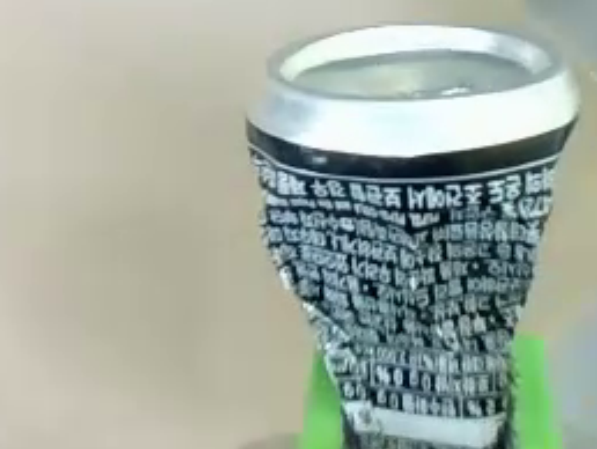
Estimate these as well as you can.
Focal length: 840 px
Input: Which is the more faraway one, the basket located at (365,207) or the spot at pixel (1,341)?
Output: This photo doesn't show any basket.
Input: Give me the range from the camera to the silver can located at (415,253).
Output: 11.1 cm, roughly.
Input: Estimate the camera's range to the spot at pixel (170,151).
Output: About 27.1 cm from the camera.
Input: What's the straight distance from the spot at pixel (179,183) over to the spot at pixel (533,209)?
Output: I get 18.2 cm.
